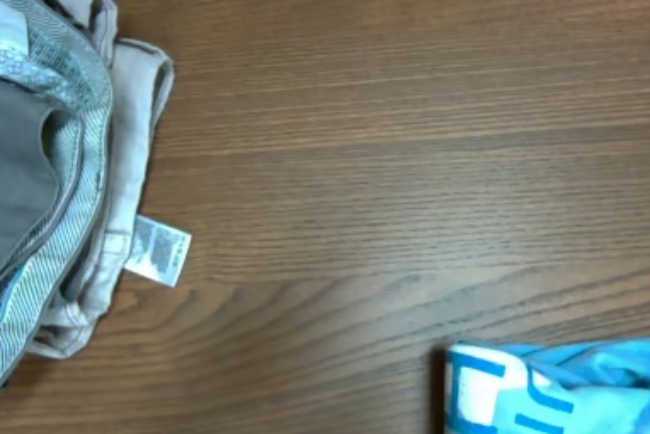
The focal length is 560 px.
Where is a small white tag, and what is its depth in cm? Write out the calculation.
Position in the image: (160, 242)
Edges: (132, 242), (183, 261)
Apparent span = √((183 - 132)² + (261 - 242)²) = 54 px
True span ≈ 3.5 cm
Distance = focal length × true span / apparent span = 560 × 3.5 / 54 = 36.3 cm
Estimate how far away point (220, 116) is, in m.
0.375
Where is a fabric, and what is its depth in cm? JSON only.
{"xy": [647, 405], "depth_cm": 31.1}
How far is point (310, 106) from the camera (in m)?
0.376
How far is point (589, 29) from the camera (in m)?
0.384
